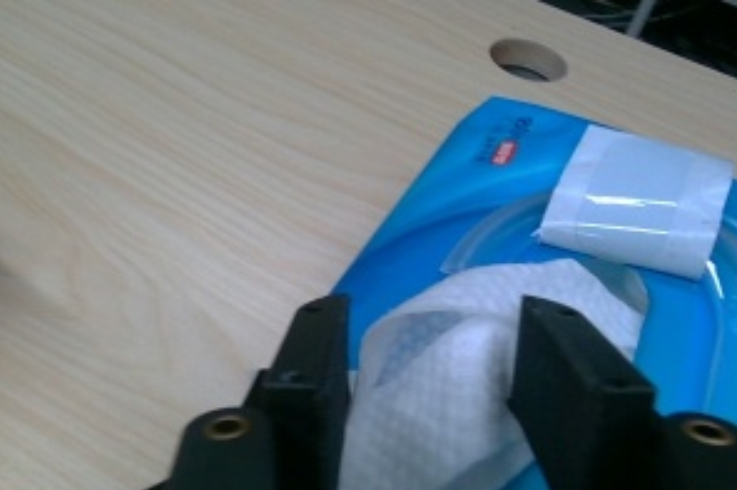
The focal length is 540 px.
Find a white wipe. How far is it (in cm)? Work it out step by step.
Location: (439, 374)
Edges: (375, 324), (501, 485)
Span in the image = √((501 - 375)² + (485 - 324)²) = 204 px
Physical span ≈ 3.5 cm
Depth = focal length · physical span / span in the image = 540 · 3.5 / 204 = 9.3 cm
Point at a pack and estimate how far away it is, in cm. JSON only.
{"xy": [723, 309], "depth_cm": 11.8}
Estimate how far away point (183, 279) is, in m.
0.202
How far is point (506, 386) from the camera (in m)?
0.095
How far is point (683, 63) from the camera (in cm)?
36.0
